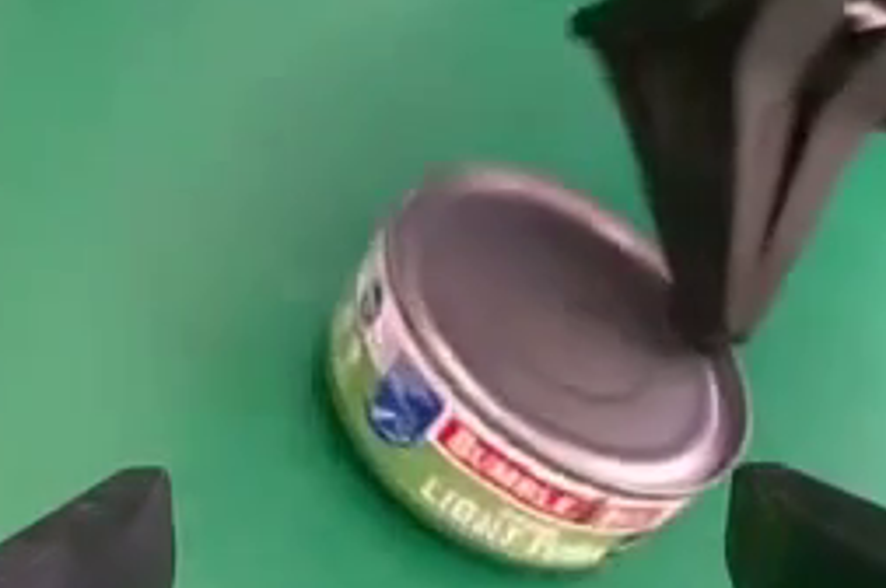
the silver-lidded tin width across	79 mm.
